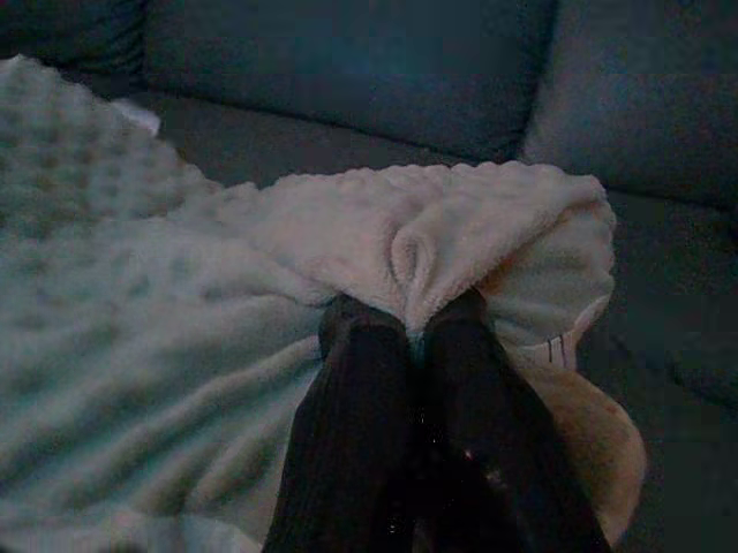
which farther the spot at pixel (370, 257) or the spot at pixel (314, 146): The spot at pixel (314, 146)
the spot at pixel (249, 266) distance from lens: 11 centimeters
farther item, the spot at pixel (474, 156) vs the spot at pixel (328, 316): The spot at pixel (474, 156)
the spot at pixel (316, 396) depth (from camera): 7 centimeters
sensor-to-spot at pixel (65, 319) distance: 12 centimeters
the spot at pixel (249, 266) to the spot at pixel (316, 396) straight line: 5 centimeters
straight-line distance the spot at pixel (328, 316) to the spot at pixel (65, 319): 8 centimeters
